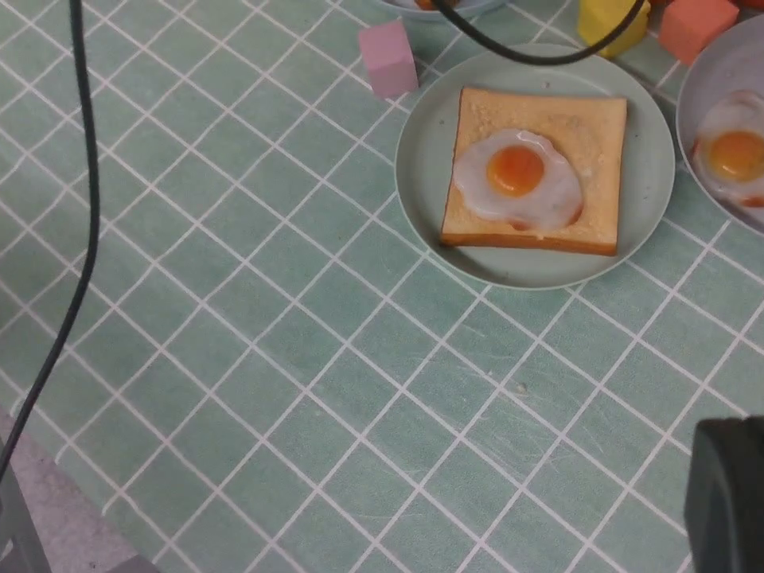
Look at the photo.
<question>Would you mind estimating how wide the pale mint-green plate at (507, 267) is? A rough figure will do. Don't use digits.</question>
<answer>nineteen centimetres</answer>
<question>Depth reading at the bread slice at (582, 122)? A rough figure will do. Don't use digits.</question>
<answer>fifty centimetres</answer>
<question>From the camera, how far is the pale mint-green plate at (507, 267)? A rough figure will do. Don't use digits.</question>
<answer>forty-eight centimetres</answer>
